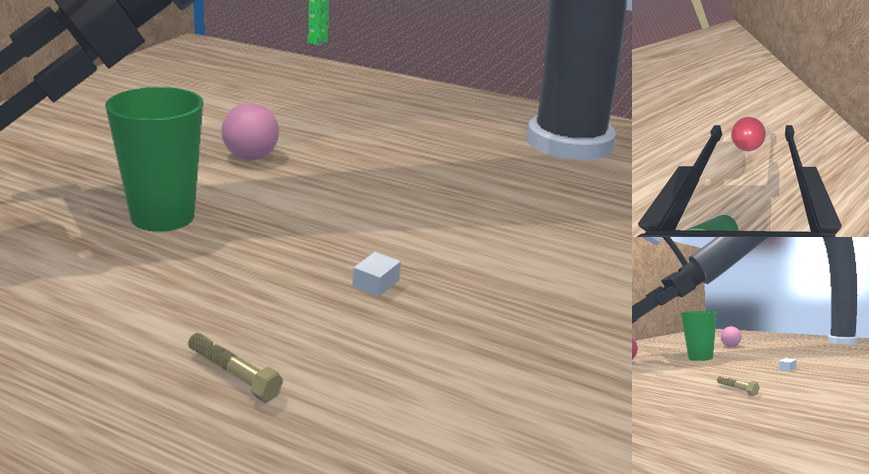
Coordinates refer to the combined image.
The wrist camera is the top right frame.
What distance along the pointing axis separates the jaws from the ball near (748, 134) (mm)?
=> about 19 millimetres
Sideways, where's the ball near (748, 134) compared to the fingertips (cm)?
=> left by 1.1 centimetres
